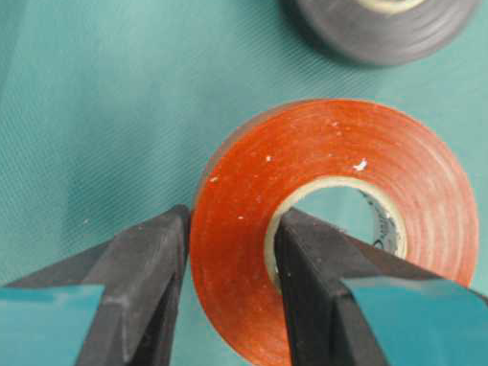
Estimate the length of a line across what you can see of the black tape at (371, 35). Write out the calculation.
Real span ≈ 5.8 cm
Opposite edges: (292, 19), (468, 19)
Span in the image = 468 - 292 = 176 px
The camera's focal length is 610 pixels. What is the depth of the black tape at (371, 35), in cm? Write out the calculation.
Depth = focal length × real span / span in the image = 610 × 5.8 / 176 = 20.1 cm
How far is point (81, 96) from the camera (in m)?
0.20
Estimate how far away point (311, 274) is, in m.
0.10
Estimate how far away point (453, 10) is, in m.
0.20
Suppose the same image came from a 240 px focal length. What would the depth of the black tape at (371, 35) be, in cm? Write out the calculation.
Depth = focal length × real span / span in the image = 240 × 5.8 / 176 = 7.9 cm
